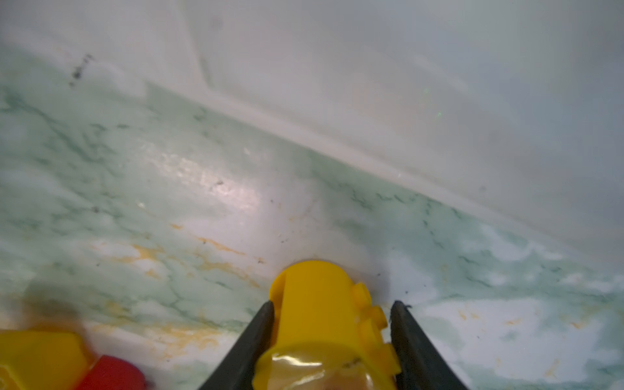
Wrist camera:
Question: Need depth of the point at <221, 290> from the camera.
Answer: 3.8 inches.

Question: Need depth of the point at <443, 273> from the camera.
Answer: 3.9 inches.

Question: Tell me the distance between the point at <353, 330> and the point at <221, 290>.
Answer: 2.4 inches.

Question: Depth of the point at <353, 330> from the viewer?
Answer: 2.7 inches.

